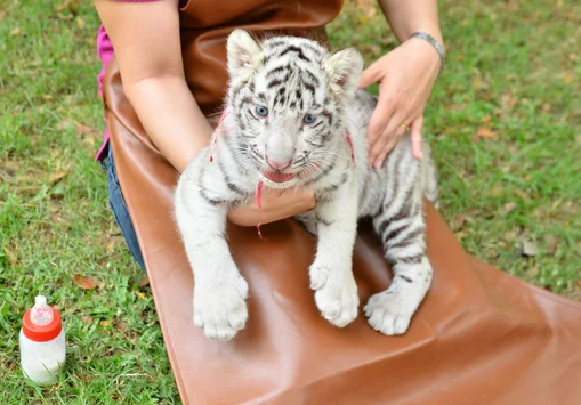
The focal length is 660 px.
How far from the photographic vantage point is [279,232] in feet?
7.67

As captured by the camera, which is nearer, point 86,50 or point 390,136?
point 390,136

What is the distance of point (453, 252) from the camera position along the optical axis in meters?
2.64

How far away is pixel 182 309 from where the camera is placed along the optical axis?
2179mm

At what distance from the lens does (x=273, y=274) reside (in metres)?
2.21

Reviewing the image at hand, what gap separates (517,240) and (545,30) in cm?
262

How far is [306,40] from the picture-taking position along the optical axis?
2.09 metres

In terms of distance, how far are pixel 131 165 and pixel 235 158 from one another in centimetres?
50

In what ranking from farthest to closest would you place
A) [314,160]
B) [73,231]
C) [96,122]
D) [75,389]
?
[96,122] → [73,231] → [75,389] → [314,160]

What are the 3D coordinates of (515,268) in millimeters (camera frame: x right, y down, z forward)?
(1158, 341, 3428)

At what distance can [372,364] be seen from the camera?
7.21 ft

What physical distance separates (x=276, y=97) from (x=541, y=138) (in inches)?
115

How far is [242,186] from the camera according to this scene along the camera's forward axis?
2.17 m

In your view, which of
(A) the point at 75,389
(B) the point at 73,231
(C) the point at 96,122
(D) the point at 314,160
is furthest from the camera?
(C) the point at 96,122

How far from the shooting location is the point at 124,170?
7.93ft

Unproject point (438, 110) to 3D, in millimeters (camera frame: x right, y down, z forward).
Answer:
(975, -608, 4353)

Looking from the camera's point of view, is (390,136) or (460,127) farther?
(460,127)

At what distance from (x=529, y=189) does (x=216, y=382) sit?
2.55 m

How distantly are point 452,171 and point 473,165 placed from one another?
17 centimetres

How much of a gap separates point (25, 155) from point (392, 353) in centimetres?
226

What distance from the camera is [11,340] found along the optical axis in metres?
2.52

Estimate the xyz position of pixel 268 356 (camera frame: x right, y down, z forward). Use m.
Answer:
(-0.07, 0.49, 2.10)

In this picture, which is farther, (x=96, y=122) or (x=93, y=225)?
(x=96, y=122)
